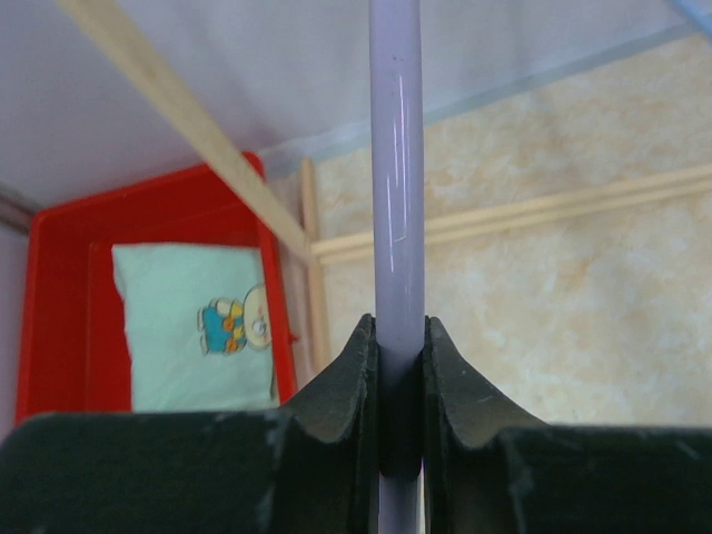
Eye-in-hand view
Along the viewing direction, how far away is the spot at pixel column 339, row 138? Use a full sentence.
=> The depth of the spot at pixel column 339, row 138 is 64.7 centimeters.
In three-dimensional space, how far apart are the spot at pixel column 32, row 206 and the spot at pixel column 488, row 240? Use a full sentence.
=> Measured point to point, the spot at pixel column 32, row 206 and the spot at pixel column 488, row 240 are 56.1 centimeters apart.
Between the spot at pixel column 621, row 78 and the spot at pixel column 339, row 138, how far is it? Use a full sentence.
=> In the real scene, the spot at pixel column 339, row 138 and the spot at pixel column 621, row 78 are separated by 37.1 centimeters, point to point.
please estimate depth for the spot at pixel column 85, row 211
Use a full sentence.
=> The range from the camera to the spot at pixel column 85, row 211 is 61.2 centimeters.
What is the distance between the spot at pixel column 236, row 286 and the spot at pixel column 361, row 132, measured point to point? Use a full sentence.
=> Measured in 3D, the distance from the spot at pixel column 236, row 286 to the spot at pixel column 361, row 132 is 25.6 centimeters.
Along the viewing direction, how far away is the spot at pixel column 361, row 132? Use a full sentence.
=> Seen from the camera, the spot at pixel column 361, row 132 lies at a depth of 64.2 centimeters.
